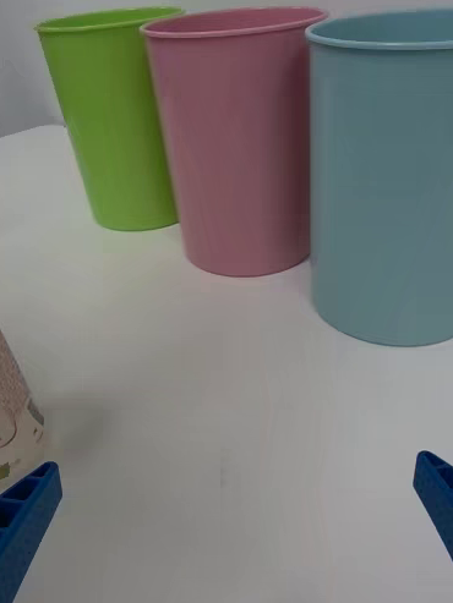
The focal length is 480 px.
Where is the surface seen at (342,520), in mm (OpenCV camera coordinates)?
(68, 130, 274)

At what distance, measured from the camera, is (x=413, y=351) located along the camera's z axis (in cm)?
38.9

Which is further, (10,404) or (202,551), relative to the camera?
(10,404)

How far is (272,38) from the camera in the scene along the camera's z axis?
0.376m

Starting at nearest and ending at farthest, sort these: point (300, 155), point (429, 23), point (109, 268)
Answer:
point (429, 23), point (300, 155), point (109, 268)

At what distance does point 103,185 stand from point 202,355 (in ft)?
0.940

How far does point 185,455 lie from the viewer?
1.060ft

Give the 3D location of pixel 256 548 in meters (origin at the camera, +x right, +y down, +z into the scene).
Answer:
(0.017, 0.142, 0.265)

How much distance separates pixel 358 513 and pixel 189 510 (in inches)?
4.03

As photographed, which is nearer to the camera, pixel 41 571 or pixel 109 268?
pixel 41 571

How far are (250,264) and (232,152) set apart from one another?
11.5 centimetres

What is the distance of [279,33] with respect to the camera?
1.232ft

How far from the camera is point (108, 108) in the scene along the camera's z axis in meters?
0.529

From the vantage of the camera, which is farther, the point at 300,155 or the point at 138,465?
the point at 300,155

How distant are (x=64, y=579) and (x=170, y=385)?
0.157 metres

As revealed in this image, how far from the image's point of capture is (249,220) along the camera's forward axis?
0.466 meters

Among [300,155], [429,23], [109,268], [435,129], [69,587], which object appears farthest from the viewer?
[109,268]

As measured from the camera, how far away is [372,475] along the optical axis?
0.297m

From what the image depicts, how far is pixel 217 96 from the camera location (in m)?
0.401

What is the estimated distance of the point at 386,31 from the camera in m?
0.389

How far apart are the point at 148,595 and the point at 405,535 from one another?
148 millimetres

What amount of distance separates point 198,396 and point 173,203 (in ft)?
1.016

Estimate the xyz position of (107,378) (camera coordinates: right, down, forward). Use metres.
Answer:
(-0.098, 0.064, 0.394)
